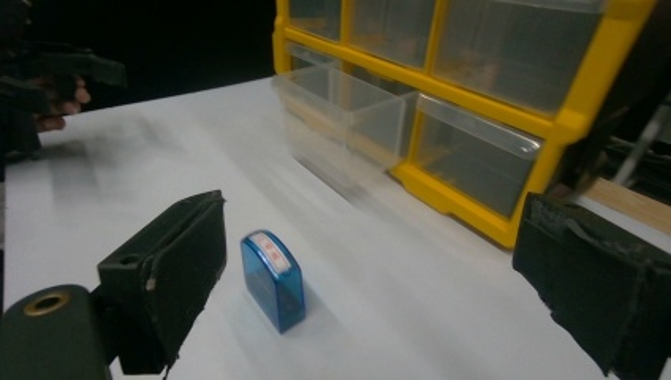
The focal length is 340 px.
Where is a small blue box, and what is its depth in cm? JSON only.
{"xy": [272, 277], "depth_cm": 20.8}
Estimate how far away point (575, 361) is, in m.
0.223
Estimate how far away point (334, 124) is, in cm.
29.1
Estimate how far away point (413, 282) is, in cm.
27.2
